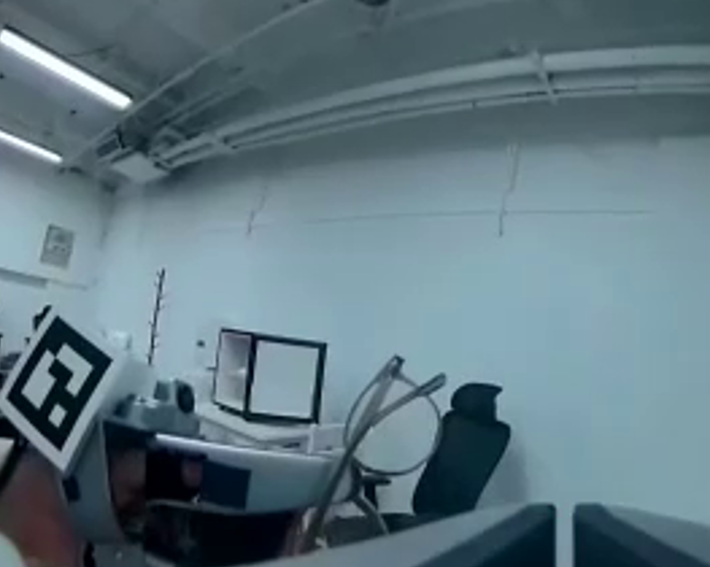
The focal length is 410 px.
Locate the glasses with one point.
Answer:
(365,419)

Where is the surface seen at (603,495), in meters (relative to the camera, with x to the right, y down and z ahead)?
(1.133, 1.098, 1.615)

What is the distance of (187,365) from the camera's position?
14.147 ft

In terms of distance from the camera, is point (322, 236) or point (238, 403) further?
point (322, 236)

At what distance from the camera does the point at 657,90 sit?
5.215ft

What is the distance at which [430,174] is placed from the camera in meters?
2.893

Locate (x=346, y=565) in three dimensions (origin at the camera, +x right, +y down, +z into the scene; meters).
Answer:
(-0.006, 0.057, 0.079)

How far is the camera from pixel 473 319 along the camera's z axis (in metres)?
2.363

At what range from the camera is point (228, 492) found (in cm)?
20.6

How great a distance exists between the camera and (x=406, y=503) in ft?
7.959

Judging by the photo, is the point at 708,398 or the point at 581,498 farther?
the point at 581,498

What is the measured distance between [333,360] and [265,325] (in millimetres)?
853

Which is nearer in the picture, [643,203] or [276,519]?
[276,519]

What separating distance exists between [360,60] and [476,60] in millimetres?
1095

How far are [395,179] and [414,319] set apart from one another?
1.103 metres

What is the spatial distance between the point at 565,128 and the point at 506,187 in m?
0.560

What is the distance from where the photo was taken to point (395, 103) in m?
2.648

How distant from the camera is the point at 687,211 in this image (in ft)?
5.312
